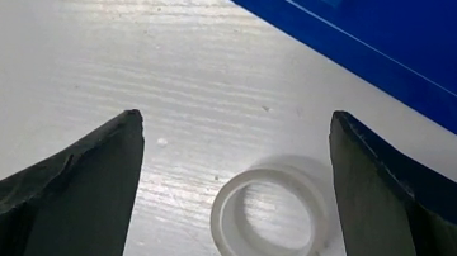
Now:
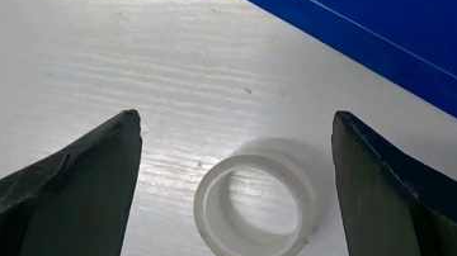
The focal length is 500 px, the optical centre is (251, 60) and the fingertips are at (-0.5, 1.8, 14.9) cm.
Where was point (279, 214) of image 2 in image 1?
[293, 228]
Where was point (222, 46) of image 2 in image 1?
[242, 65]
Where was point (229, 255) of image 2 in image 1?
out of view
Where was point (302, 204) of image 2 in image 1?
[315, 219]
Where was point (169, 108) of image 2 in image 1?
[189, 123]
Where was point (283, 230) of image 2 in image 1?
[296, 244]
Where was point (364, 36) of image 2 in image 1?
[379, 59]
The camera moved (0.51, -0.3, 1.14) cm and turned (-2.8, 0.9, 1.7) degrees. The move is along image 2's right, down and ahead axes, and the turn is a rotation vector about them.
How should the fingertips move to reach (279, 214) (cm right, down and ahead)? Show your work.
In image 1: (293, 228)
Lens distortion: small
Without the rotation = (293, 228) rotated by (2.8, -0.9, -1.7) degrees = (289, 200)
Parallax in y = 200 - 214 = -14 px
Pixels from centre = 200 - 60 = 140 px
Depth = (focal length * move down - pixels from centre * move ahead) / parallax = (500 * (-0.3) - 140 * 1.14) / (-14) = (-150 - 159.6) / (-14) = -309.6 / (-14) = 22.1 cm
Right of the camera = (x - centre x) * depth / focal length = (279 - 251) * 22.1 / 500 = 1.2 cm
Down from the camera = (y - centre y) * depth / focal length = (214 - 60) * 22.1 / 500 = 6.8 cm
From the fingertips = (right, down, depth) - fingertips = (1.2, 6.8, 22.1) - (-0.5, 1.8, 14.9) = (1.7, 5.0, 7.2) cm
If I closed now, would that point be between the fingertips? no
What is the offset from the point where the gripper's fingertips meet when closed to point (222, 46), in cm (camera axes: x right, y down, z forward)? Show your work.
In image 1: (242, 65)
Lens distortion: small
Without the rotation = (242, 65) rotated by (2.8, -0.9, -1.7) degrees = (234, 41)
Parallax in x = 234 - 222 = 12 px
Pixels from centre = 234 - 251 = -17 px
Depth = (focal length * move right - pixels from centre * move ahead) / parallax = (500 * 0.51 - (-17) * 1.14) / 12 = (255 - (-19.38)) / 12 = 274.38 / 12 = 22.9 cm
Right of the camera = (x - centre x) * depth / focal length = (222 - 251) * 22.9 / 500 = -1.3 cm
Down from the camera = (y - centre y) * depth / focal length = (46 - 60) * 22.9 / 500 = -0.6 cm
From the fingertips = (right, down, depth) - fingertips = (-1.3, -0.6, 22.9) - (-0.5, 1.8, 14.9) = (-0.8, -2.4, 8.0) cm
If I closed now, would that point be between the fingertips? no
